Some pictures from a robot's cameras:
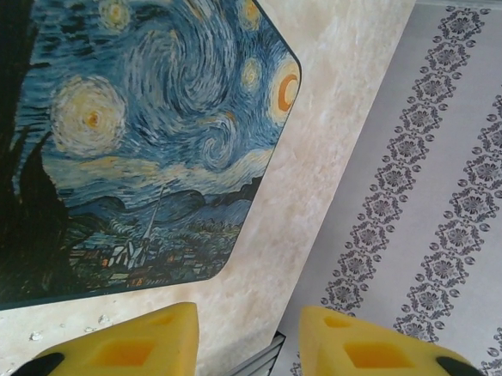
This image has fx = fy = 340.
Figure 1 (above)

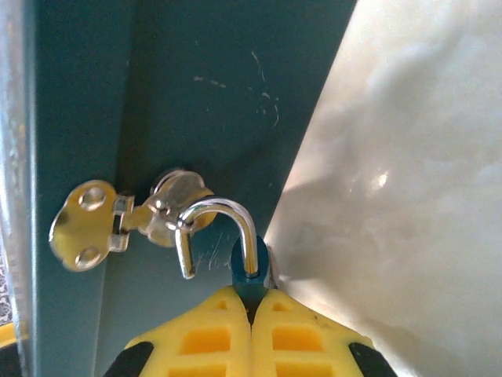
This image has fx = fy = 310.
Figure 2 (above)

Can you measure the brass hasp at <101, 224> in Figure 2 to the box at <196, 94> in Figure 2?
Roughly 0.038 m.
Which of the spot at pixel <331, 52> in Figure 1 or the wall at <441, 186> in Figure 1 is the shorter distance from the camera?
The spot at pixel <331, 52> in Figure 1.
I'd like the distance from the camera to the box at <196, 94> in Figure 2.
Roughly 0.072 m.
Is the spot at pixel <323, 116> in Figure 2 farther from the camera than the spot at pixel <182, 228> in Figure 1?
No.
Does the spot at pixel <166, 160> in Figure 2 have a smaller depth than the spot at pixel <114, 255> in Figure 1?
Yes.
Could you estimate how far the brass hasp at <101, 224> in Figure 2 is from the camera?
Roughly 0.073 m.
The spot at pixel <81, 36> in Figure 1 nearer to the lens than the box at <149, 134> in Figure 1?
Yes.
